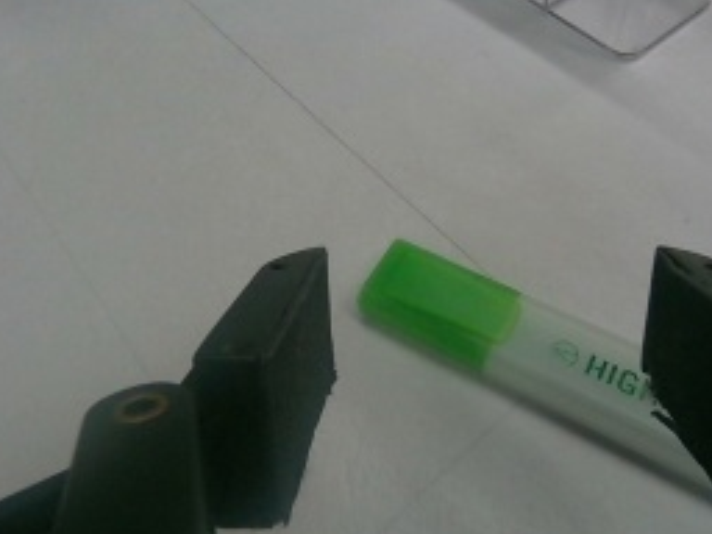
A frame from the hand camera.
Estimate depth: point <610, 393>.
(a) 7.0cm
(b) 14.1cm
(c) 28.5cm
(b) 14.1cm
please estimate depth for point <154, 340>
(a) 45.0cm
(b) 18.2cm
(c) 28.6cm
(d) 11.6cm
(b) 18.2cm
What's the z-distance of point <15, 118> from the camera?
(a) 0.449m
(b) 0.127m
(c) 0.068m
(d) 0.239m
(d) 0.239m
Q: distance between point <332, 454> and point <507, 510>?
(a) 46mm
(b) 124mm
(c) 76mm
(a) 46mm
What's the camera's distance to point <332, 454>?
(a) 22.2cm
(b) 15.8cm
(b) 15.8cm
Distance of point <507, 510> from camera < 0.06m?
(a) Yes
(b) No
(b) No
